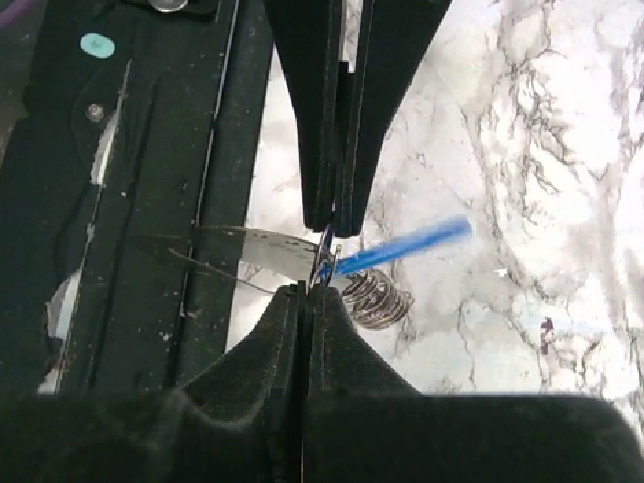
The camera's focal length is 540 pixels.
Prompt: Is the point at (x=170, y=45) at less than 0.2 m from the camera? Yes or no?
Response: no

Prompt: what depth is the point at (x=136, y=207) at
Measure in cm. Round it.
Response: Approximately 35 cm.

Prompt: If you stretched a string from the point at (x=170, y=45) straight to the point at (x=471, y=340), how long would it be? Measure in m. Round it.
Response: Estimated: 0.29 m.

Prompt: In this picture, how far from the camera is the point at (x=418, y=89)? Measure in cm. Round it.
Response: Depth: 39 cm.

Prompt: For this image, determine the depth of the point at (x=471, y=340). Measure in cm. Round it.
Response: It's about 35 cm away.

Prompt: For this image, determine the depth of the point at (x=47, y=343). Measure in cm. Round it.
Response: About 32 cm from the camera.

